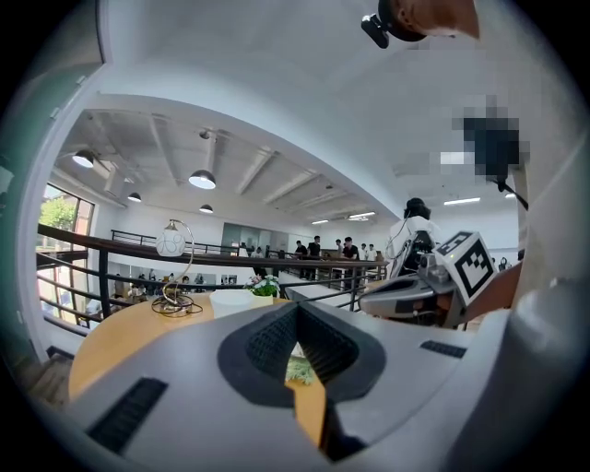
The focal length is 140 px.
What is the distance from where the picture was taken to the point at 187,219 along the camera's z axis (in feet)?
14.56

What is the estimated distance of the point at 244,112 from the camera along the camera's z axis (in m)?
0.94

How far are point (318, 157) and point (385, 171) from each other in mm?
2492

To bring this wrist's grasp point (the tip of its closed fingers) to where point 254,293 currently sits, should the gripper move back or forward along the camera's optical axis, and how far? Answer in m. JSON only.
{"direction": "forward", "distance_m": 0.532}

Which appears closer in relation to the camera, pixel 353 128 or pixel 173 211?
pixel 353 128

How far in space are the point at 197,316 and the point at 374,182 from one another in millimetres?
2859

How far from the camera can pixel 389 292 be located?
0.526 feet

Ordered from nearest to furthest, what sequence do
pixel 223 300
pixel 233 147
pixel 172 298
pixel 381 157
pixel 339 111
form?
1. pixel 223 300
2. pixel 172 298
3. pixel 339 111
4. pixel 381 157
5. pixel 233 147

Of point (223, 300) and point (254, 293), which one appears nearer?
point (223, 300)

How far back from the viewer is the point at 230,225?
5.52 meters

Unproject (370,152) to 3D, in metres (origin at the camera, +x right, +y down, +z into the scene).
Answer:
(1.521, -1.709, 2.371)

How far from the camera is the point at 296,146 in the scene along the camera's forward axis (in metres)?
1.23

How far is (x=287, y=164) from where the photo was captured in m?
3.68

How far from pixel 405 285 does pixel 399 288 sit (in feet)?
0.03

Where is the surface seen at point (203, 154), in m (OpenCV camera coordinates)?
(-2.498, -2.239, 3.052)

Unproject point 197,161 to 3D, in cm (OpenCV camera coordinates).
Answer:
(-287.4, -221.1, 331.7)

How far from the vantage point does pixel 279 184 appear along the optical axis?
15.660 ft

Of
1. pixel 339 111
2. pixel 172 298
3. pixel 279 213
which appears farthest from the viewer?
pixel 279 213

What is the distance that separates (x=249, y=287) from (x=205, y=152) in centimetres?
404.6

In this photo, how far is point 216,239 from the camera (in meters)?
5.11

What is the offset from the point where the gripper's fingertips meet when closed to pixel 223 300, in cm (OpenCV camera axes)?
(-11.8, 4.6, 7.8)

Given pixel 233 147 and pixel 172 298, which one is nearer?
pixel 172 298

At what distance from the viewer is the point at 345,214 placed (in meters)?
5.49

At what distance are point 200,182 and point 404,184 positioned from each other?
5274mm

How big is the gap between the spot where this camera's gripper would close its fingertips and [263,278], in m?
0.62

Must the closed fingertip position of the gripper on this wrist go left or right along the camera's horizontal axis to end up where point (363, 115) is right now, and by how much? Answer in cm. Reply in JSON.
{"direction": "right", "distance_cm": 116.3}

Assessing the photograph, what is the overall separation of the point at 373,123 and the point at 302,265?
2761mm
